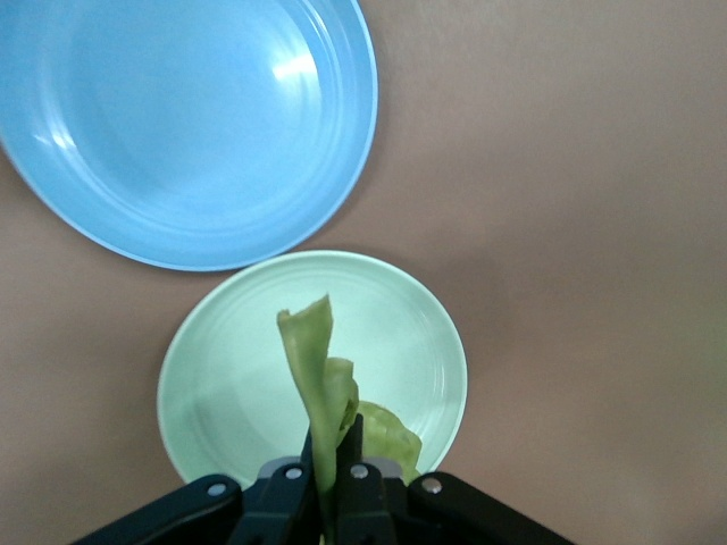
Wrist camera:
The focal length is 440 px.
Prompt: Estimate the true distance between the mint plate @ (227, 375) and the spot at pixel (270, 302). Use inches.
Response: 2.3 inches

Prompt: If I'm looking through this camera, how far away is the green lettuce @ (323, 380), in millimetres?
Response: 136 millimetres

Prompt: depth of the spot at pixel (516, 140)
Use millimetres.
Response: 296 millimetres

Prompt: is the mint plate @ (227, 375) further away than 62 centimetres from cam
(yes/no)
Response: no

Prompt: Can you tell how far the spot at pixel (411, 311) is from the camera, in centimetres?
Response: 28.6 centimetres

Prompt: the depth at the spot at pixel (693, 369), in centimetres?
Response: 36.8 centimetres

